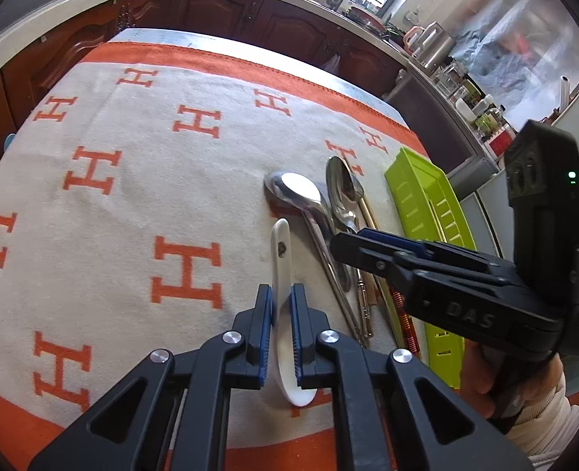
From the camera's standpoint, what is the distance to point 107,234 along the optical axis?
0.408 ft

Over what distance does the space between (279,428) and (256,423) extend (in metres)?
0.017

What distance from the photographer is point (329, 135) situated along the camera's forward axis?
0.934 feet

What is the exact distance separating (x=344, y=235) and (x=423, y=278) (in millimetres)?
66

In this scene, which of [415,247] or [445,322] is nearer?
[445,322]

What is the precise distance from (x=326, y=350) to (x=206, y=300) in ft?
0.298

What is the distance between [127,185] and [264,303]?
0.438ft

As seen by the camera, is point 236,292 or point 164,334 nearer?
point 164,334

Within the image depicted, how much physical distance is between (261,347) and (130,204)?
13.5 cm

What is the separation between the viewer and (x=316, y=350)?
78mm

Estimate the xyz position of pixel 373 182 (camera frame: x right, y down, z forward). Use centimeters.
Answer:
(10.5, -6.5, 28.0)

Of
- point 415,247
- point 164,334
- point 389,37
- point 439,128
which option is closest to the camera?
point 164,334

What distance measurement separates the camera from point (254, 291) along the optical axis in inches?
6.16

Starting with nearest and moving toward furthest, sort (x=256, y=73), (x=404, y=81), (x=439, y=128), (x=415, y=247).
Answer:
(x=415, y=247), (x=256, y=73), (x=439, y=128), (x=404, y=81)

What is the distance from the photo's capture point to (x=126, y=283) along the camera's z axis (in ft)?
0.392

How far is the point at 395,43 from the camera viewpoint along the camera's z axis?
955 millimetres

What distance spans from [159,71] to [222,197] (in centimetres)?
20.7

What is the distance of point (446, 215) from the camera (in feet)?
1.009

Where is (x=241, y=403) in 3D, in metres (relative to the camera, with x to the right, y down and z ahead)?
(-0.029, 0.104, 0.118)

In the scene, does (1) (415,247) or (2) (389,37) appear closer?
(1) (415,247)

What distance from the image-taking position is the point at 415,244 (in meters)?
0.151

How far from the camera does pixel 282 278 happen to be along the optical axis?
10.5cm

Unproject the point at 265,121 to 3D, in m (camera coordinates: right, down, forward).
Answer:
(-0.026, -0.126, 0.242)
